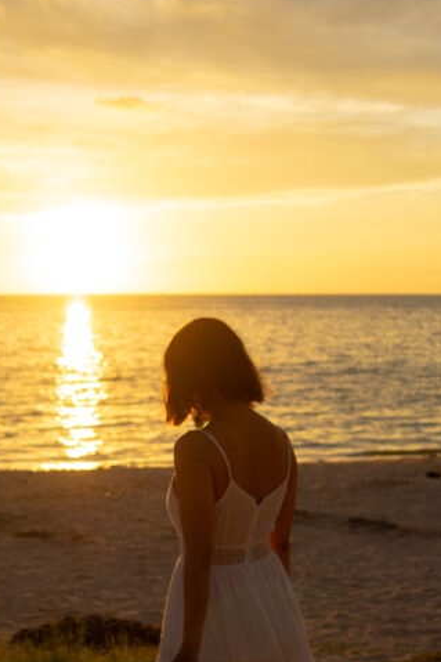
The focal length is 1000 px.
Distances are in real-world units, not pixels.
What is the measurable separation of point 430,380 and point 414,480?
40.5 m

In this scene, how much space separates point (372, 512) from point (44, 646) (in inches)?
456

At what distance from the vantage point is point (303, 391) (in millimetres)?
57092

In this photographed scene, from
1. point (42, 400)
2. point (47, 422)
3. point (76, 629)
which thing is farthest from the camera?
point (42, 400)

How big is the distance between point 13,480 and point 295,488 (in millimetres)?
21769

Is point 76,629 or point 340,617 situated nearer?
point 76,629

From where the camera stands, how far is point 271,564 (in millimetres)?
3938

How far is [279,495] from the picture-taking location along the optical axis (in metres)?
3.89

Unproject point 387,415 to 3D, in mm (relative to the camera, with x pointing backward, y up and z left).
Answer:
(-46272, -3930, -7630)

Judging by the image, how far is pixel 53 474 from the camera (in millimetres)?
25753

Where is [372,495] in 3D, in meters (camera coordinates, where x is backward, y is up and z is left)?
(-22.14, -3.66, -3.34)

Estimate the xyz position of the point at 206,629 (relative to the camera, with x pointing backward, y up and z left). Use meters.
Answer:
(-3.78, -1.15, 0.05)

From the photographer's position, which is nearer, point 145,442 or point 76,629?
point 76,629

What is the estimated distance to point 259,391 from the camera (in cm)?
387

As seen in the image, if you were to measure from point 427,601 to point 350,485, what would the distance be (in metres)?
11.1

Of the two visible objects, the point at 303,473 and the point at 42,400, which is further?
the point at 42,400

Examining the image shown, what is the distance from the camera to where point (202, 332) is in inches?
149

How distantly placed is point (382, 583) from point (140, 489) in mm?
10167

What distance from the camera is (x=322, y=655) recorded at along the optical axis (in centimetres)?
985

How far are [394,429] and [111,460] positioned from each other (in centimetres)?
1420

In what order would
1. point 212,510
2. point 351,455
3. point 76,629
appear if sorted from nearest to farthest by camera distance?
point 212,510, point 76,629, point 351,455

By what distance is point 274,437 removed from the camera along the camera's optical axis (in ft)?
12.6

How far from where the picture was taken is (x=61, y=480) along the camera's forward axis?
2470 centimetres
